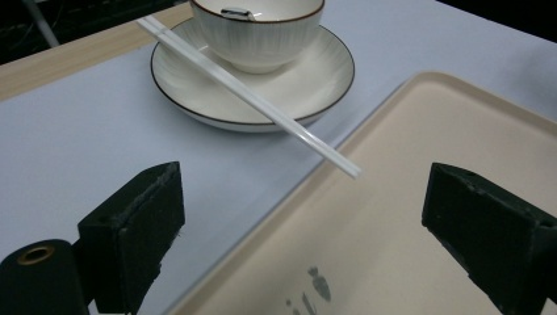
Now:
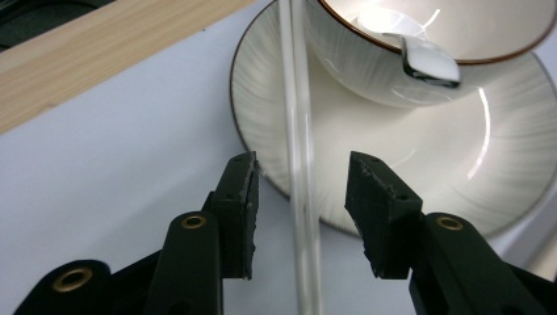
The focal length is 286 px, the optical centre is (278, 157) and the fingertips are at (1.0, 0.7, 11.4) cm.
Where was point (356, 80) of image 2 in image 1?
[225, 49]
